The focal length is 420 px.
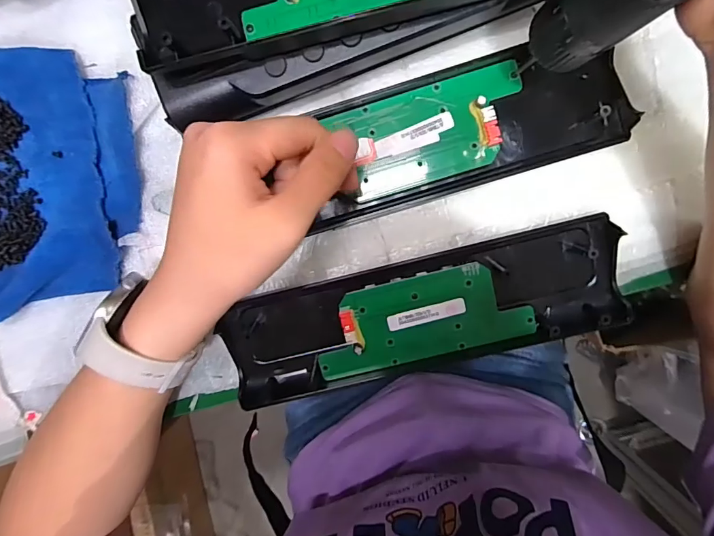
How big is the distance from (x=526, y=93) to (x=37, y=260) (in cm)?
31.9

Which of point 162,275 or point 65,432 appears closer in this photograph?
point 162,275

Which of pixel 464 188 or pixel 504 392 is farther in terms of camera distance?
pixel 504 392

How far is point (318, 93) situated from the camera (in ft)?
0.862

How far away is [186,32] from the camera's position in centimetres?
22.1

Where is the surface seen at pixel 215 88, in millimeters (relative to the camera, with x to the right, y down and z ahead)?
(-78, -100, 236)

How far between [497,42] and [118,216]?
257 mm

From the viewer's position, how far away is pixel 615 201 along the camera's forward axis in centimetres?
26.4

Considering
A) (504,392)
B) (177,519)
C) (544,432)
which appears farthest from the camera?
(177,519)

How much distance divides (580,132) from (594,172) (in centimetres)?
2.7

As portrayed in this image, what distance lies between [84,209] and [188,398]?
13.7cm

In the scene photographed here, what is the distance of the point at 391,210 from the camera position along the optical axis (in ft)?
0.876

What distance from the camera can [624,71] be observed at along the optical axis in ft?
0.817

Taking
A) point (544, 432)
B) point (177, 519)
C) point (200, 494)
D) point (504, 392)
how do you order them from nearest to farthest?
point (544, 432) < point (504, 392) < point (177, 519) < point (200, 494)

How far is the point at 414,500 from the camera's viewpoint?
0.962 ft

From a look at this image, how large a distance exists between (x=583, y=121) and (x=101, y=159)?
0.974 ft

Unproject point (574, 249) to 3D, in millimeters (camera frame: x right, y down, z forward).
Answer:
(137, -11, 268)

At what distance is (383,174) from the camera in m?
0.256

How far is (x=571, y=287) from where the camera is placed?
0.269 metres

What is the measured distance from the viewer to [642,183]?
26.2 cm

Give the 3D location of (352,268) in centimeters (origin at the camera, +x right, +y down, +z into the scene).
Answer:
(-0.3, 0.0, 27.3)

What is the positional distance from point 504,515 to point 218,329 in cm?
20.4
